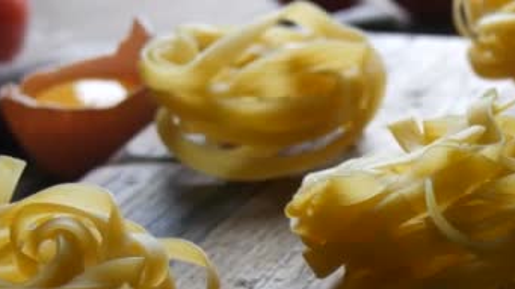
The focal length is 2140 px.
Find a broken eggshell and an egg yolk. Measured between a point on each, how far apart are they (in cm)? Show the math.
Broken eggshell: at (79, 123), depth ≈ 63.5 cm
Egg yolk: at (86, 93), depth ≈ 65.2 cm
Offset across the image ≈ 1.0 cm
Depth offset = 65.2 − 63.5 = 1.7 cm
Total distance = √(offset across the image² + depth offset²) = √(1.0² + 1.7²) = 2.0 cm
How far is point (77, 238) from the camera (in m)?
0.496
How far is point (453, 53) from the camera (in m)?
0.677
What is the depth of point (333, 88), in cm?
59.8
